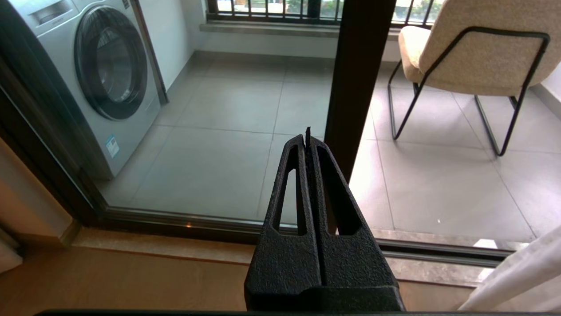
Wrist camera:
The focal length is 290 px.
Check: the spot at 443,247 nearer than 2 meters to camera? Yes.
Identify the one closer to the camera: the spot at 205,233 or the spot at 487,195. spot at 205,233
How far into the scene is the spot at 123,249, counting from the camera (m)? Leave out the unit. 1.14
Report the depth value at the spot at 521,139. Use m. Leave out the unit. 1.74
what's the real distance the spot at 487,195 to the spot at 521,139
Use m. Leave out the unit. 0.62
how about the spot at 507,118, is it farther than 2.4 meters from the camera No.
